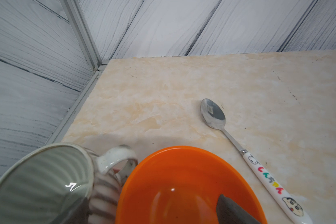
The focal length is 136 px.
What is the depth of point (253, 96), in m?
0.25
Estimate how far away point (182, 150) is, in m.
0.14
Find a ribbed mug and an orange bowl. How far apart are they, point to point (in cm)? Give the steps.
Ribbed mug: at (38, 185), depth ≈ 12.6 cm
Orange bowl: at (171, 185), depth ≈ 15.6 cm
Gap in the image plane ≈ 12.9 cm
Depth gap = 15.6 − 12.6 = 3.0 cm
Straight-line distance = √(gap in the image plane² + depth gap²) = √(12.9² + 3.0²) = 13.2 cm
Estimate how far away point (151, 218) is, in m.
0.14
